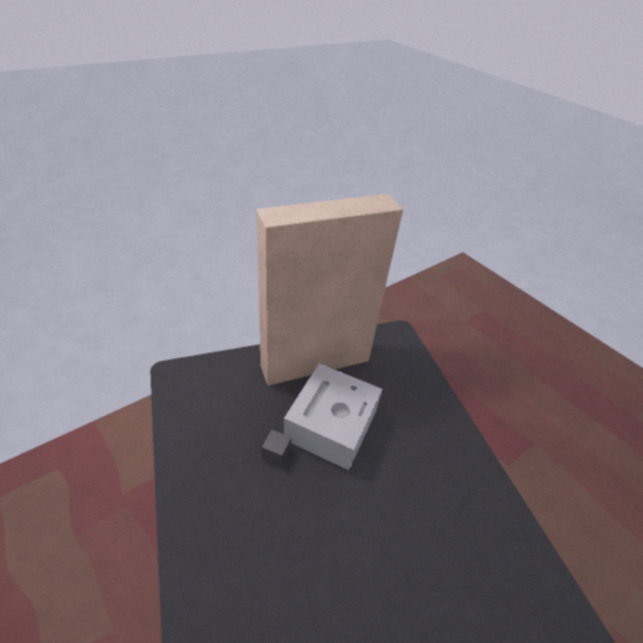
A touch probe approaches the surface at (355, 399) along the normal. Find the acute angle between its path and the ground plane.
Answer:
around 90 degrees
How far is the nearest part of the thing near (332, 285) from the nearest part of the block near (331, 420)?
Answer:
around 18 millimeters
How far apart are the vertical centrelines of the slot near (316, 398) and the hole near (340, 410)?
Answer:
around 31 millimeters
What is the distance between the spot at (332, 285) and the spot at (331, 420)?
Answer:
around 152 millimeters
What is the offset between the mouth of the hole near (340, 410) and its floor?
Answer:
around 12 millimeters
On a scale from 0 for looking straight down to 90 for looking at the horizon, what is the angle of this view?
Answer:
around 46 degrees
